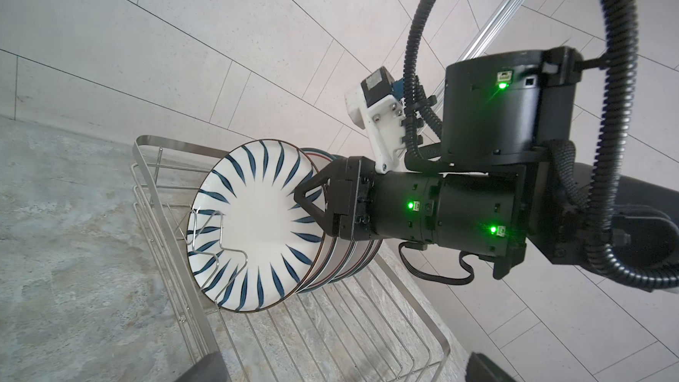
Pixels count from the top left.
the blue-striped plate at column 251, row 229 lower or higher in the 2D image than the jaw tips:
higher
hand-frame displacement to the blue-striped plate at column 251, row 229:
left 11.3 cm, down 6.7 cm, forward 22.5 cm
